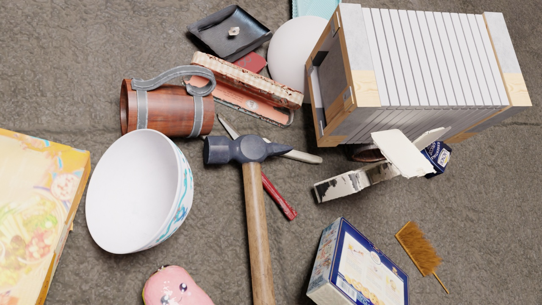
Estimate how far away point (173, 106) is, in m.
0.472
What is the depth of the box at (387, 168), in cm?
56.7
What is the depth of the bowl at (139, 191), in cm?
47.0
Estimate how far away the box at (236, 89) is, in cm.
60.0
